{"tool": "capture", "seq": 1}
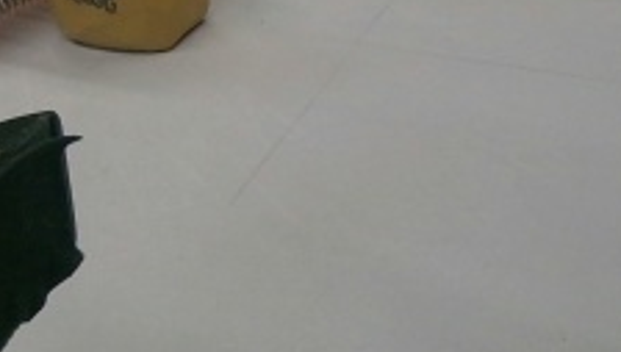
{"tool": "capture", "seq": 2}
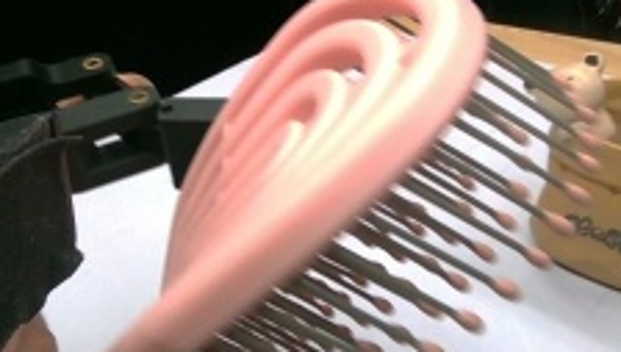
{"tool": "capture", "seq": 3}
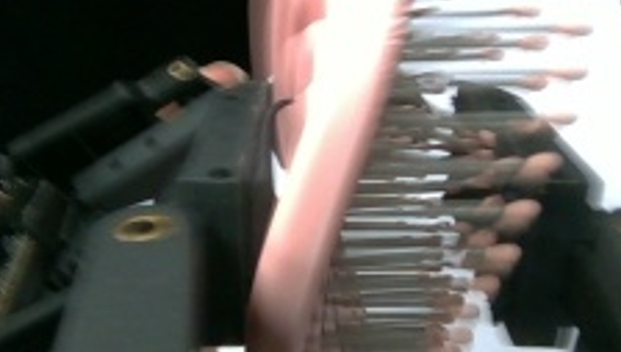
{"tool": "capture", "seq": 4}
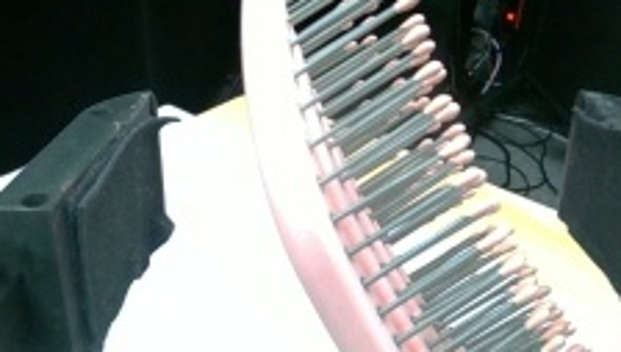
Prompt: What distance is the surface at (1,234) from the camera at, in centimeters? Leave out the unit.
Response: 6.8

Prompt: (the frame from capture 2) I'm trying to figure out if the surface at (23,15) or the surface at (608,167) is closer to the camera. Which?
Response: surface at (608,167)

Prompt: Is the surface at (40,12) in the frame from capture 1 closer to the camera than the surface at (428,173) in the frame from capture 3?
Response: No.

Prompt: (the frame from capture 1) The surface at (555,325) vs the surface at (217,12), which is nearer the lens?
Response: surface at (555,325)

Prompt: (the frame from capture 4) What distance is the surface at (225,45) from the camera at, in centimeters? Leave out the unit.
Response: 147.1

